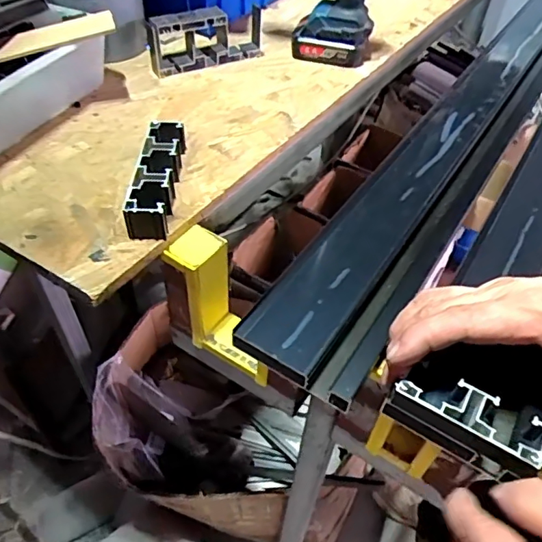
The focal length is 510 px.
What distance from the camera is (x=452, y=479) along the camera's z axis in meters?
0.39

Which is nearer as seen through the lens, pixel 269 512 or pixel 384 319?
pixel 384 319

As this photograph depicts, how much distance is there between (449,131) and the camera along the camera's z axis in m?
0.55

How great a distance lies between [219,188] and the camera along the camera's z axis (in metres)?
0.47

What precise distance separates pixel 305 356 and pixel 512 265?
7.74 inches

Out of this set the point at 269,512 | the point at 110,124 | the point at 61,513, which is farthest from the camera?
the point at 61,513

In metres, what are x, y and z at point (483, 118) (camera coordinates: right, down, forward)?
(0.241, -0.173, 0.577)

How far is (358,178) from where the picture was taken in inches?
48.30

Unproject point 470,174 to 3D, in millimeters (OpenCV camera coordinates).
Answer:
(201, -98, 512)

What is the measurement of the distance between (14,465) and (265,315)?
1.07 metres

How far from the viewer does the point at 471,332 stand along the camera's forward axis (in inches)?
11.40

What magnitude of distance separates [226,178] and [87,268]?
15.8 centimetres

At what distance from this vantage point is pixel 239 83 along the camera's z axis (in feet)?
2.03

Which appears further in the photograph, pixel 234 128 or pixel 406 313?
pixel 234 128

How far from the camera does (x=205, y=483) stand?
75.8cm

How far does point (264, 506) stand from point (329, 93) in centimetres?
60.3

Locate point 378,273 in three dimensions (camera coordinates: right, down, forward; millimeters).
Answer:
(85, 2, 402)

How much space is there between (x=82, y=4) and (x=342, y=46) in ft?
1.03

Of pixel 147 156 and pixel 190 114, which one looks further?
pixel 190 114

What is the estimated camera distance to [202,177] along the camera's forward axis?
0.48 meters

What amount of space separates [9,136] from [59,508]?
2.914 feet

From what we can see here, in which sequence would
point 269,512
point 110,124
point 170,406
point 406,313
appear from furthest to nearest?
point 170,406
point 269,512
point 110,124
point 406,313

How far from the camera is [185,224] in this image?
1.441 ft
